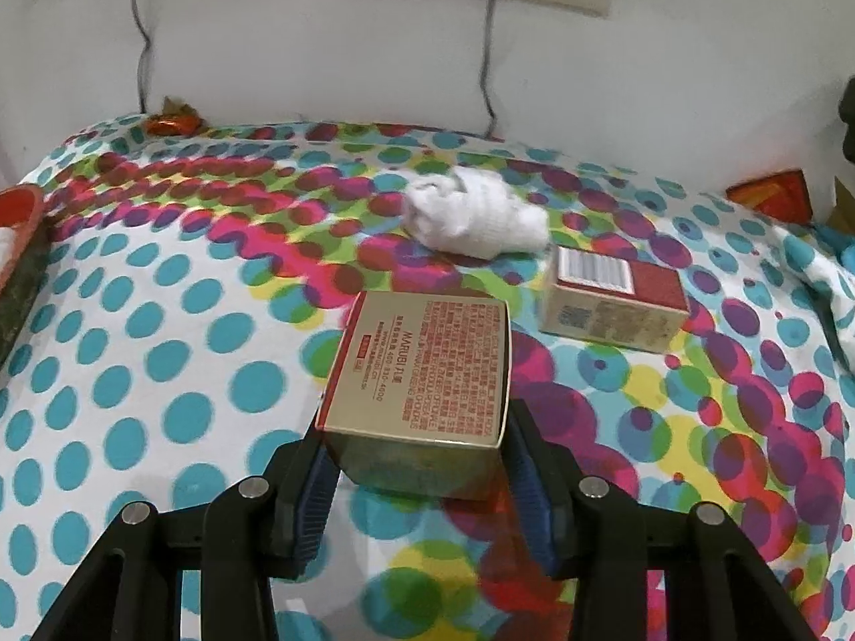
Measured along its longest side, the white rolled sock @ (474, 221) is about 7.2 cm.
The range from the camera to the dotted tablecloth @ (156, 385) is 15.2 cm.
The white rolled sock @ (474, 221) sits 18.5 cm from the camera.
